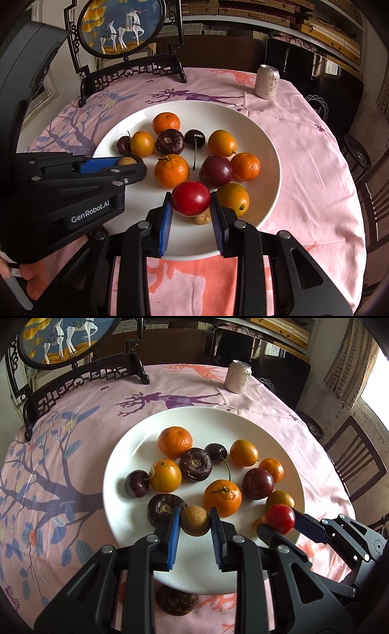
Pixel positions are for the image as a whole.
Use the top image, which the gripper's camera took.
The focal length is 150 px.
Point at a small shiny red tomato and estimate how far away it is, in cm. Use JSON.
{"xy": [191, 198], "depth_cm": 10.5}
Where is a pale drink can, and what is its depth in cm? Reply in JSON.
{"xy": [267, 81], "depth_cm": 32.1}
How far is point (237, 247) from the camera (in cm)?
6.5
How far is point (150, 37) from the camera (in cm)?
36.1
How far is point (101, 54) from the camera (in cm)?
34.6
